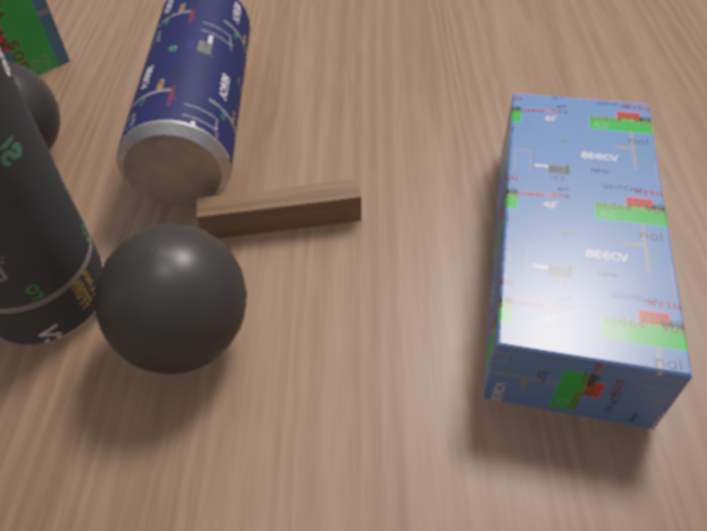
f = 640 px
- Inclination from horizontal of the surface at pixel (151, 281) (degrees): 23
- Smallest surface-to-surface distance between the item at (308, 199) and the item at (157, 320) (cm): 3
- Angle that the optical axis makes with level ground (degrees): 51
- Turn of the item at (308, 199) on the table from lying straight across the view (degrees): 8
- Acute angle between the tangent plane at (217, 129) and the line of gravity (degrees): 33
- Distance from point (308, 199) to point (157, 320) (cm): 10
